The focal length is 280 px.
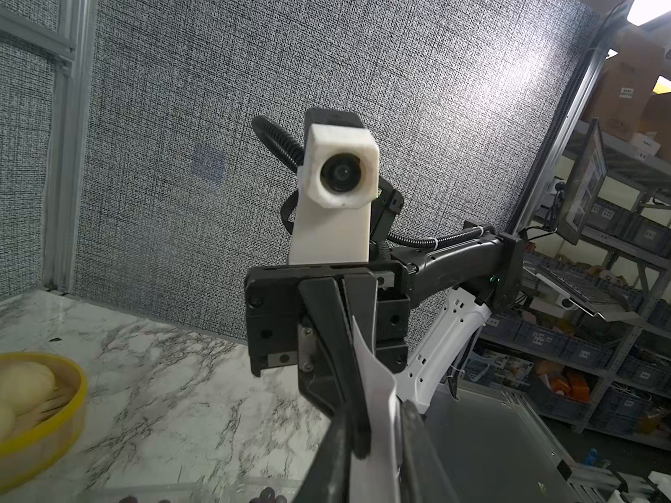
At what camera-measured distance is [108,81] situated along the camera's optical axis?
2.054ft

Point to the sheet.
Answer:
(378, 392)

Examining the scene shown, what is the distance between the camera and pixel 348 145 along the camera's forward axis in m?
0.13

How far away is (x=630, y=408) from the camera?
1916 mm

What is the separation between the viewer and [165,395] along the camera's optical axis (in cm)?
50.9

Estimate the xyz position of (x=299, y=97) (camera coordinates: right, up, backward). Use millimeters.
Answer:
(-71, 309, -622)

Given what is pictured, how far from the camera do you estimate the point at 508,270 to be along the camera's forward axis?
1.269 feet

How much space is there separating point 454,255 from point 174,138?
62.3 centimetres

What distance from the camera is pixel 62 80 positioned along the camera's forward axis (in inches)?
23.70

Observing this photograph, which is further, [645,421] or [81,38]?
[645,421]

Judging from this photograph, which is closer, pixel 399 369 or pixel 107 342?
pixel 399 369

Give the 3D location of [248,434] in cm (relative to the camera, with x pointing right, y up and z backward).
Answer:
(-14.0, -28.3, -47.9)

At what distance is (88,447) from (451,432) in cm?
63.6

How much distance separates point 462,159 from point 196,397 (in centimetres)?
70.9

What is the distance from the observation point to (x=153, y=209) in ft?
2.26

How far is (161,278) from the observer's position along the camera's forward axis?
28.70 inches

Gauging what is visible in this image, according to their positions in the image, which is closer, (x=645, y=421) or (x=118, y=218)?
(x=118, y=218)

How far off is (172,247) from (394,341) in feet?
2.22
